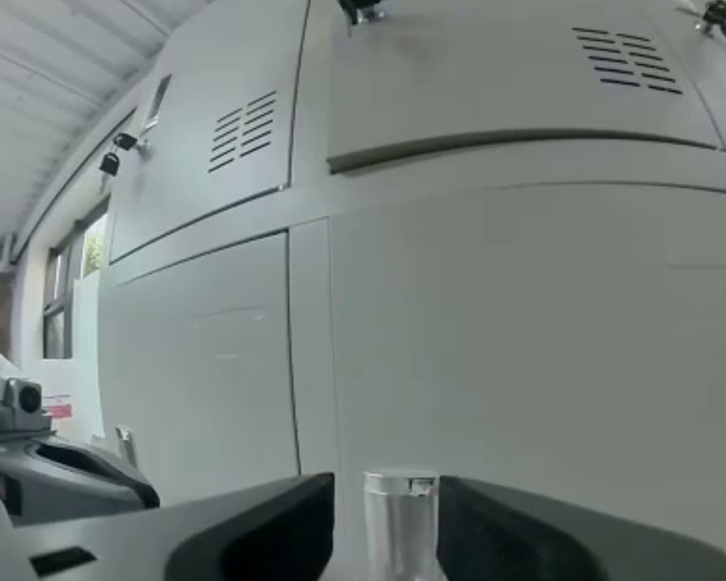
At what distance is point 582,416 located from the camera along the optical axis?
105 mm

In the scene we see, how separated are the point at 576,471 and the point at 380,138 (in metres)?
0.211

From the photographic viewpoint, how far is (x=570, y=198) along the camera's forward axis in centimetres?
12.6

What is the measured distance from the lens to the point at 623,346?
0.104 metres

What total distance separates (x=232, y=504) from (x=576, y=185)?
199 millimetres

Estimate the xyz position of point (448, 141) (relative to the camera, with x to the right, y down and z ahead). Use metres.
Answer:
(0.047, -0.086, 0.153)

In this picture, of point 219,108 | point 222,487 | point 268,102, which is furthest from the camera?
point 219,108

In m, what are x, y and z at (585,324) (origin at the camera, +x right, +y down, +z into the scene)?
(0.108, 0.013, 0.113)

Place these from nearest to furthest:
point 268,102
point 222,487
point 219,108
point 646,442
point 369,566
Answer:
1. point 646,442
2. point 369,566
3. point 222,487
4. point 268,102
5. point 219,108

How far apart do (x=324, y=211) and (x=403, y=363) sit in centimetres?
10.4

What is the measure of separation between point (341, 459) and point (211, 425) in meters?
0.108

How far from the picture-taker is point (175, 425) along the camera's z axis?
0.199m

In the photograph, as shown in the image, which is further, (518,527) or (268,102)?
(268,102)

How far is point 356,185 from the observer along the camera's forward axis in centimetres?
17.2

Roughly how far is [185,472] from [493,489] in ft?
0.800

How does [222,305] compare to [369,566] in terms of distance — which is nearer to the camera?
[369,566]

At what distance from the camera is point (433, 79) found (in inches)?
6.27

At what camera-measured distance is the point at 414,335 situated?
5.62 inches

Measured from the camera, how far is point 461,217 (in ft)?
0.477

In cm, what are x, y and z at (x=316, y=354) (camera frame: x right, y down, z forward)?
(-2.7, 3.7, 16.1)

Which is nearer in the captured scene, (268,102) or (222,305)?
(222,305)

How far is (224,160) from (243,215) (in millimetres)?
65

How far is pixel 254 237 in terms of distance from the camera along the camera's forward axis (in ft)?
0.637
